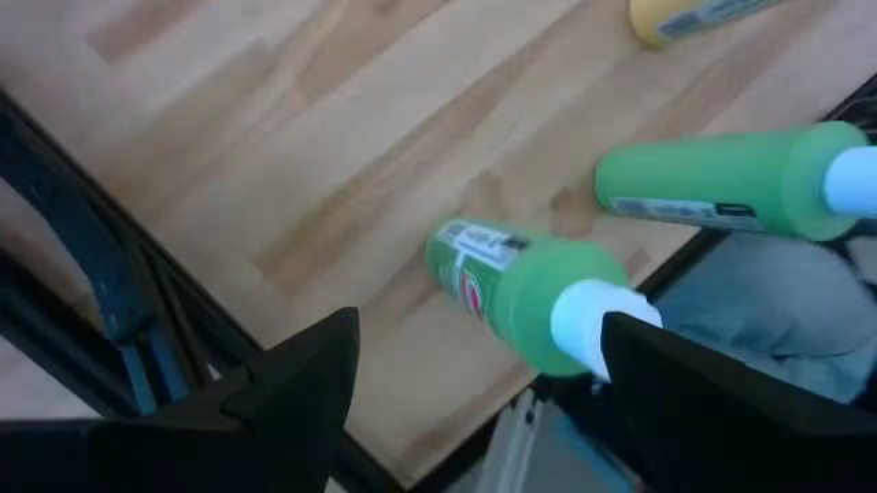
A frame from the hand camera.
Prompt: Should the jaws be shifted right to match up with the green paint bottle at pixel x=528, y=296? Answer yes or no.
Response: Yes

